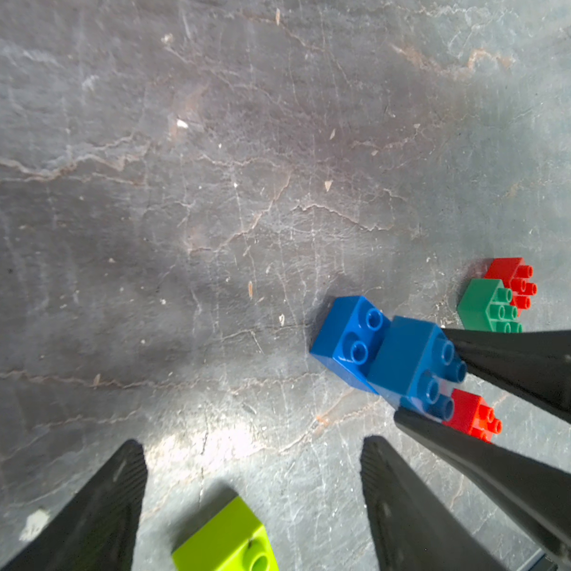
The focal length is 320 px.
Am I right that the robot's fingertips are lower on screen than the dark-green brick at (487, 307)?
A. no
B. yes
B. yes
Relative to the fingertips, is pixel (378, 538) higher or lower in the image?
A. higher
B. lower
B. lower
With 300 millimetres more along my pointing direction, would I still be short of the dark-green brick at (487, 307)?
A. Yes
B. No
B. No
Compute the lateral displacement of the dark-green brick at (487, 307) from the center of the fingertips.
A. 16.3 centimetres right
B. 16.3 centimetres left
A. 16.3 centimetres right
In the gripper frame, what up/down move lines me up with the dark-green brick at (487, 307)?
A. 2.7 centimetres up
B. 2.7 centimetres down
B. 2.7 centimetres down
